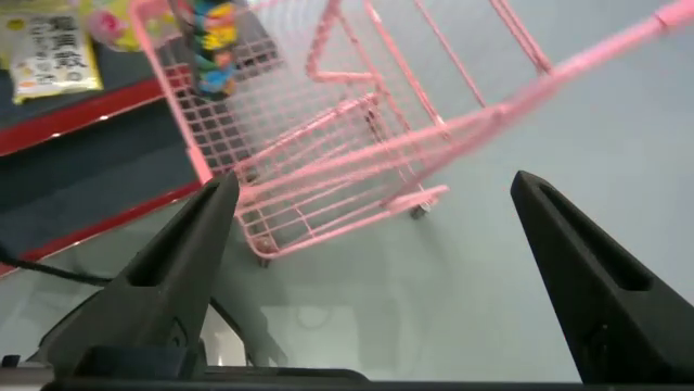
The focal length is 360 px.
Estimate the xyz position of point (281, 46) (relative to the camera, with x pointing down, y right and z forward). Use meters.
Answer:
(-0.583, -0.240, 1.321)

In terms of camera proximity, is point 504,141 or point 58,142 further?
point 504,141

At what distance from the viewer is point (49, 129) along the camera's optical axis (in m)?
0.631

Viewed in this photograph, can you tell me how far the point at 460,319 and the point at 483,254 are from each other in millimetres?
237

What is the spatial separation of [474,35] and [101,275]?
63.09 inches

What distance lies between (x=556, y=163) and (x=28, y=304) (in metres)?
1.814

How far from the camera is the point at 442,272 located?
120.0 centimetres

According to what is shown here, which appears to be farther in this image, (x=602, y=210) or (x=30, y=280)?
(x=602, y=210)

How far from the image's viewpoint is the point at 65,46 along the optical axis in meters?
0.624

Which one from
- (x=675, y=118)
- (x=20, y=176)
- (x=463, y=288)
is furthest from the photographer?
(x=675, y=118)

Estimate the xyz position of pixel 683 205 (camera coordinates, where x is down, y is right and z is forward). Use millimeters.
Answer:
(16, 1380, 1426)

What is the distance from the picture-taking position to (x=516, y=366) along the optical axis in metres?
1.174

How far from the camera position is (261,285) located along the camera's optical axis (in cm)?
109.4

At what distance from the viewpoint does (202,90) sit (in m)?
0.520

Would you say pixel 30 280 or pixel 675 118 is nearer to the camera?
pixel 30 280

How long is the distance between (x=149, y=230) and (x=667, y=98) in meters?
2.142

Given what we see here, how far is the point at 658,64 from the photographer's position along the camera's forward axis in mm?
1578

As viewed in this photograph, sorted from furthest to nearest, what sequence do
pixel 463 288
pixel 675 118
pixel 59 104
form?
1. pixel 675 118
2. pixel 463 288
3. pixel 59 104

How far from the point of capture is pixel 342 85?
126.9cm

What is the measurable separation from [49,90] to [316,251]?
2.525 ft

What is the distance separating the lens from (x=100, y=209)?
96.4 cm

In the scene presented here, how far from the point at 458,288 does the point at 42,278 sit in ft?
4.126

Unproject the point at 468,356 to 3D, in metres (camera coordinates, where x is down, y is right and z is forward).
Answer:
(0.510, 0.406, 1.154)
